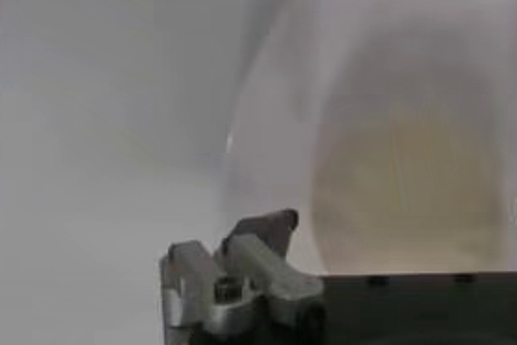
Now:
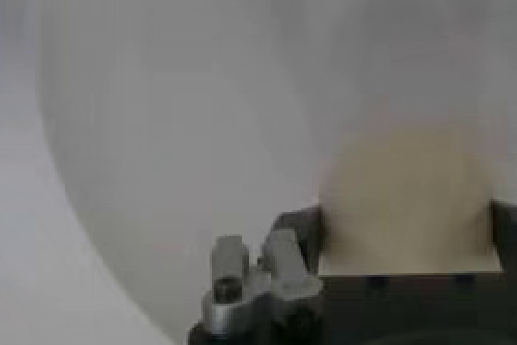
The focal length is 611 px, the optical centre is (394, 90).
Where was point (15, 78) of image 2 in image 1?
[192, 207]
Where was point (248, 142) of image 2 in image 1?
hidden
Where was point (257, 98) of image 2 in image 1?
[417, 261]
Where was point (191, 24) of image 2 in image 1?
[363, 185]
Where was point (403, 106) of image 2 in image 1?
out of view
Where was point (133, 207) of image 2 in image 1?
out of view
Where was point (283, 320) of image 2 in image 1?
on the gripper
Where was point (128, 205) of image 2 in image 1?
out of view
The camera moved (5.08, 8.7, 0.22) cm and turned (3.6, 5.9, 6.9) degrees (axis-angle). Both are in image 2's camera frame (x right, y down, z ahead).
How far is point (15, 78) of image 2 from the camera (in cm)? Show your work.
Same point in image 1: (192, 207)
Lens distortion: small
Without the rotation = (192, 207) rotated by (-3.6, -5.9, -6.9) degrees = (135, 282)
Parallax in y = 282 - 78 = 204 px
Pixels from centre = 282 - 90 = 192 px
Depth = (focal length · move down - pixels from centre · move ahead) / parallax = (611 · 8.7 - 192 · 0.22) / 204 = (5315.7 - 42.24) / 204 = 5273.46 / 204 = 25.9 cm
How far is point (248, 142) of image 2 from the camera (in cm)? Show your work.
Same point in image 1: hidden, so can't triangulate
Depth by eye ≈ 25.6 cm
